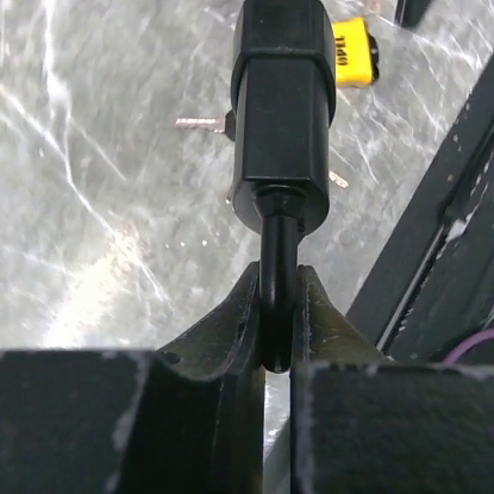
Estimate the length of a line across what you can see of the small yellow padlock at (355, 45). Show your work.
Physical size ≈ 4.8 cm
Opposite edges: (354, 18), (358, 86)
Apparent size = √((358 - 354)² + (86 - 18)²) = 68 px
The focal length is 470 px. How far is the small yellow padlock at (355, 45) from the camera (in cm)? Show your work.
Distance = focal length · physical size / apparent size = 470 · 4.8 / 68 = 33.2 cm
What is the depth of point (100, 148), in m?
0.324
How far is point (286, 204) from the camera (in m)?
0.109
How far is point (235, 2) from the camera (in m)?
0.354
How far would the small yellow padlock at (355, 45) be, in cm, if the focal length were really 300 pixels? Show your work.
Distance = focal length · physical size / apparent size = 300 · 4.8 / 68 = 21.2 cm
